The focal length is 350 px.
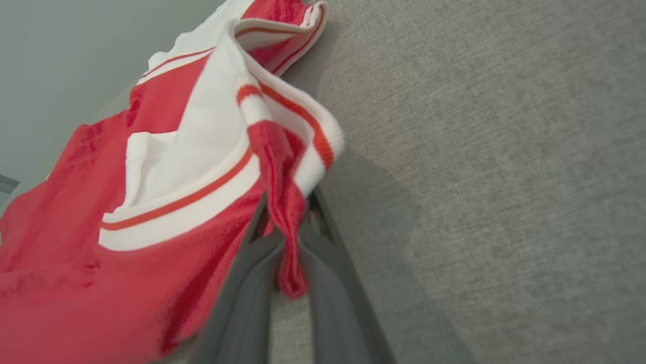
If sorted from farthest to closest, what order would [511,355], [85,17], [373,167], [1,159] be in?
[1,159] → [85,17] → [373,167] → [511,355]

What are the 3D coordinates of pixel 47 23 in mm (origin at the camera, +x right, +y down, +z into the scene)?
(-511, -296, 563)

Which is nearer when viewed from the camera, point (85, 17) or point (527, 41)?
point (527, 41)

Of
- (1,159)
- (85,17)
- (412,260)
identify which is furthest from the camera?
(1,159)

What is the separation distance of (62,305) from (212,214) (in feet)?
0.355

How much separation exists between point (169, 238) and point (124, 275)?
0.033 m

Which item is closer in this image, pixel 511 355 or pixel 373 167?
pixel 511 355

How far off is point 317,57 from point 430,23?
0.058 meters

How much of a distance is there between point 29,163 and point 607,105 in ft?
3.738

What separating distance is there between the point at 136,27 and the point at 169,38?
6.2 cm

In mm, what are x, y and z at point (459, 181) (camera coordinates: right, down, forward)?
(46, 0, 123)

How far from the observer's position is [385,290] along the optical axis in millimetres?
122

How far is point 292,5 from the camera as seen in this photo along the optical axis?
0.202 meters

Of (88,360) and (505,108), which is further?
(88,360)

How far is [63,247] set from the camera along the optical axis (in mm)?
219

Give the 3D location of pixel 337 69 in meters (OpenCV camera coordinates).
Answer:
(0.007, -0.056, 0.173)

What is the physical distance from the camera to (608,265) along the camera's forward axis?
9.8 centimetres

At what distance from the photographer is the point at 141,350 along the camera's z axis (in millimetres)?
145

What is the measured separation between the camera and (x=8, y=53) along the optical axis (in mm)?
587

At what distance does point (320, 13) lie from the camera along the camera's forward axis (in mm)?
180

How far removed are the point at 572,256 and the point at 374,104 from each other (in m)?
0.086

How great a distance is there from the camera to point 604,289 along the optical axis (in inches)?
3.79

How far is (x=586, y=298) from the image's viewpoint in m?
0.097
